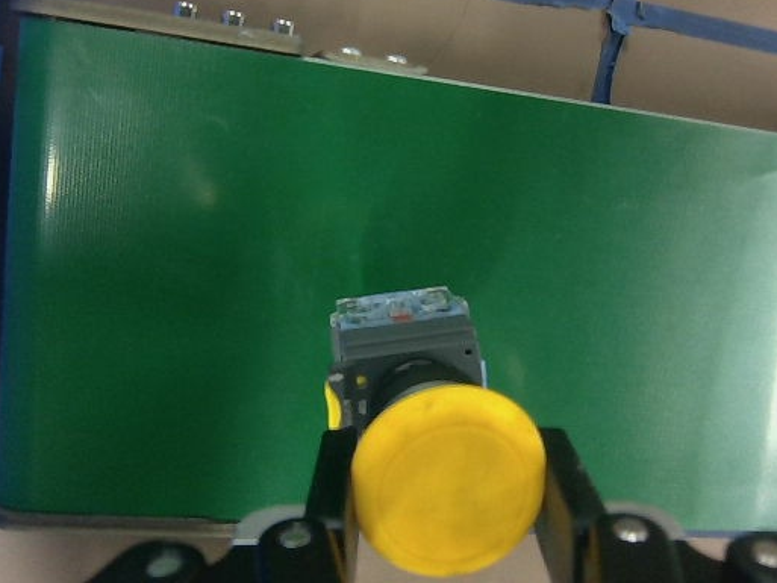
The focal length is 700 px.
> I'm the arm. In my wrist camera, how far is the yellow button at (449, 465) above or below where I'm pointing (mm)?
15 up
